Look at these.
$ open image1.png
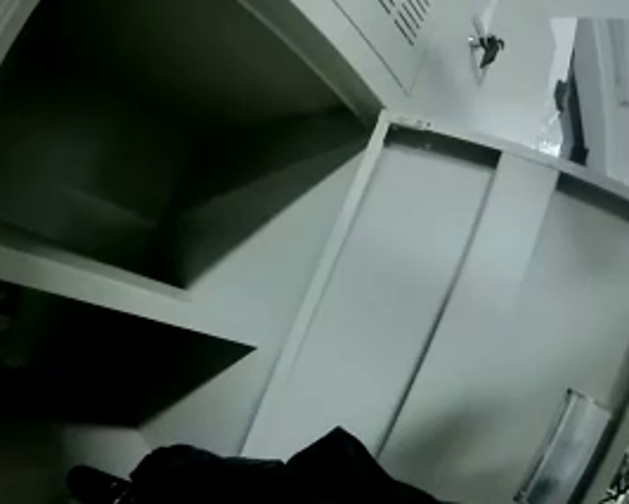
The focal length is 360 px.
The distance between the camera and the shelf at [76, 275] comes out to 20.2cm.
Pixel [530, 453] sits 19.6cm from the camera.
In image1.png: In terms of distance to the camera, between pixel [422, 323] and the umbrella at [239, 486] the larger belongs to pixel [422, 323].
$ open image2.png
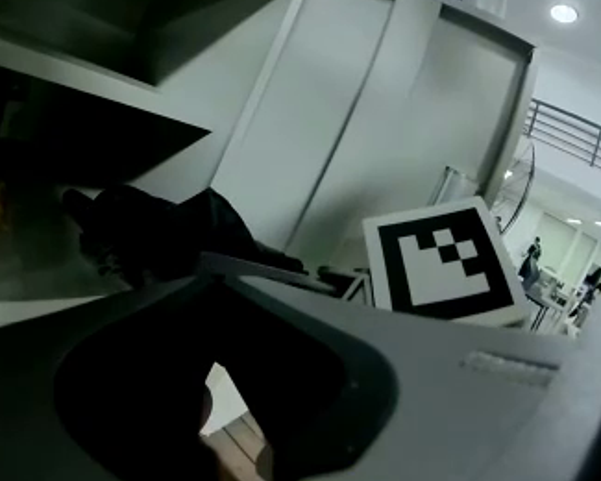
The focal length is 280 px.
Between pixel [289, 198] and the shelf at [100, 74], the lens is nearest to the shelf at [100, 74].
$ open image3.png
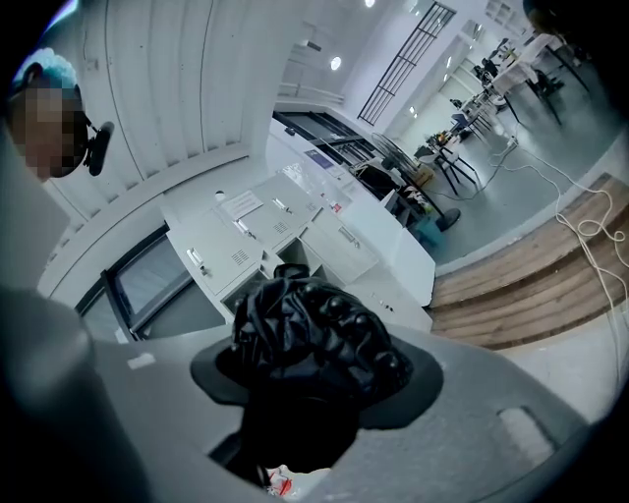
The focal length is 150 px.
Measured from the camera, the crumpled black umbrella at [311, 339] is 7.4cm away.
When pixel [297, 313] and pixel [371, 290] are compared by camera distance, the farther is pixel [371, 290].
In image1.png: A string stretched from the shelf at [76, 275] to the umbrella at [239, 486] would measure 16.5cm.
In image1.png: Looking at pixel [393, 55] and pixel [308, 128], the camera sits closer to pixel [393, 55].
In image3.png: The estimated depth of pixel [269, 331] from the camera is 7.5cm.
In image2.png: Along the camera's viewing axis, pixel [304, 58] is 23.8cm out.
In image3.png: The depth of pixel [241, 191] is 84.5cm.
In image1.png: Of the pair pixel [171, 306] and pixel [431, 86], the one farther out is pixel [431, 86].
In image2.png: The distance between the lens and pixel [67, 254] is 25.1cm.
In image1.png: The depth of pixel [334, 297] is 27.6cm.
